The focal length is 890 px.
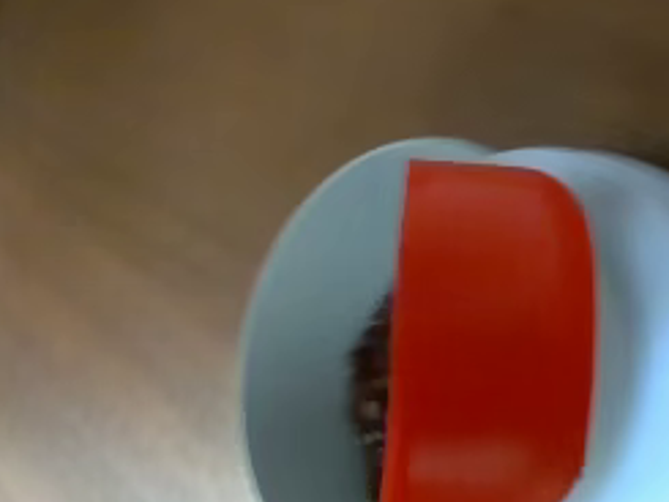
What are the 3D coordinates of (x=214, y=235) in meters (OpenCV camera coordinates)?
(-0.058, -0.006, 0.447)

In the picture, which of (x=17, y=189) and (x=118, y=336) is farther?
(x=17, y=189)

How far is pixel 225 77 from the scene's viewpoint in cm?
46.5

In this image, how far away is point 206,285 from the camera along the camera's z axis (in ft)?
1.45

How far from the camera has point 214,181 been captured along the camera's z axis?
455 mm

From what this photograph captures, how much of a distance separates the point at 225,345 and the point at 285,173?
85mm

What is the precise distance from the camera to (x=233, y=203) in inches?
17.32

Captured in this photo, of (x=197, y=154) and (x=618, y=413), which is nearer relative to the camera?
(x=618, y=413)

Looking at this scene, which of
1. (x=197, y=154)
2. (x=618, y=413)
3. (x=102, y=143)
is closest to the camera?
(x=618, y=413)

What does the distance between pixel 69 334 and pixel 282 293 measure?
0.30 m

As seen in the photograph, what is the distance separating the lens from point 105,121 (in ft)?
1.81

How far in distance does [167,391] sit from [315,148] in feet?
0.48

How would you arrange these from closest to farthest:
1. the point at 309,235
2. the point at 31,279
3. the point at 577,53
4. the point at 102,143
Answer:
the point at 309,235 → the point at 577,53 → the point at 102,143 → the point at 31,279

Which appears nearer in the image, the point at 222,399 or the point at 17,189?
the point at 222,399

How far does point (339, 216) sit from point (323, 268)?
19 millimetres

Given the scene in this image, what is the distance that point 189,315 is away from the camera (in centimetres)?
44.8

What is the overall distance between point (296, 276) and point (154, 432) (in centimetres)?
21.8

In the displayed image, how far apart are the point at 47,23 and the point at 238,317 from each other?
326 mm

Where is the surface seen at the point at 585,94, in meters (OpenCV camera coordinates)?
(0.086, -0.053, 0.302)

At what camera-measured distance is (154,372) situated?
0.46 m

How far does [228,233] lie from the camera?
43.7 cm

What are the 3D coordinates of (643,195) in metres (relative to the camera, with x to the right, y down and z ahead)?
(0.082, -0.015, 0.233)

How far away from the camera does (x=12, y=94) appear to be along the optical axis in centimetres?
66.4
